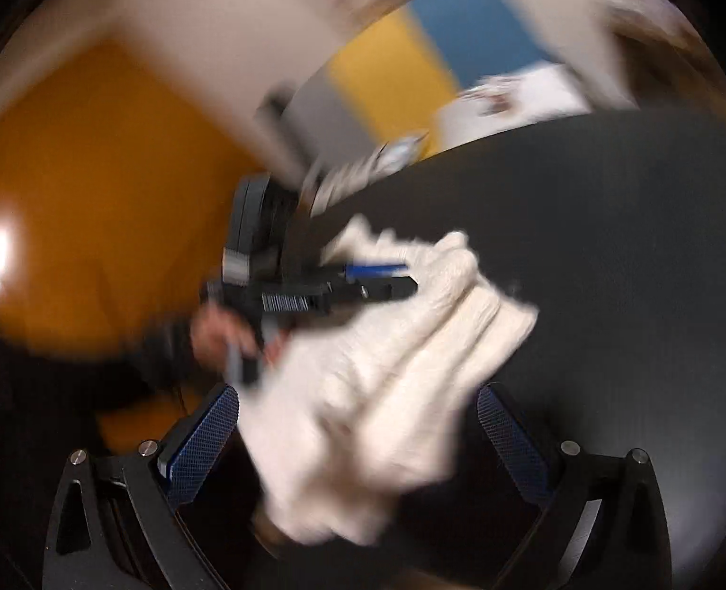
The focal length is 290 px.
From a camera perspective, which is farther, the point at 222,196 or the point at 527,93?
the point at 222,196

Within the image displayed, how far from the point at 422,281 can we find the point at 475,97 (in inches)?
30.49

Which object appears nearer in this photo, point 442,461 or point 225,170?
point 442,461

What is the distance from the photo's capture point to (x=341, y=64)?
2.937 ft

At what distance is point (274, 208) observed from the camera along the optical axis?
0.218m

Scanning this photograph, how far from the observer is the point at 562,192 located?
219 millimetres

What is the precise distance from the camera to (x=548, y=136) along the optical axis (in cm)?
27.6

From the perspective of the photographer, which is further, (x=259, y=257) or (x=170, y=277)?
(x=170, y=277)

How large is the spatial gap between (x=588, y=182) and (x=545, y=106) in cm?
54.3

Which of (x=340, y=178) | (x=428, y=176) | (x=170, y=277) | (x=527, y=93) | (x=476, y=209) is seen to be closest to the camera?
(x=476, y=209)

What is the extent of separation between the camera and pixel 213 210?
58.68 inches

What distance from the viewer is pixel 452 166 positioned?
0.378 meters

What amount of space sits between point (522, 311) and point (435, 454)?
0.114 meters

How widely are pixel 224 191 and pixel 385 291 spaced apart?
67.30 inches

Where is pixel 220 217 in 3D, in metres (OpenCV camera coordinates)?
(-0.827, -0.456, 1.520)

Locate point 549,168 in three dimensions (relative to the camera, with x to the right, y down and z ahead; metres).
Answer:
(0.202, -0.138, 0.247)

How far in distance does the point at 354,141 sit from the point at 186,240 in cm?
101.9

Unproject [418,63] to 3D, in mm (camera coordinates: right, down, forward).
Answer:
(200, -815, 775)

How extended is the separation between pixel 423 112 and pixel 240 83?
3.815 feet

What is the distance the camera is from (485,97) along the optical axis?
62.7 centimetres

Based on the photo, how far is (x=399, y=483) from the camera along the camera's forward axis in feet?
0.545

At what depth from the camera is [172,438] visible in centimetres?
6.7

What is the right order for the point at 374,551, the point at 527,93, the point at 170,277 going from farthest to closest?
the point at 170,277 → the point at 527,93 → the point at 374,551
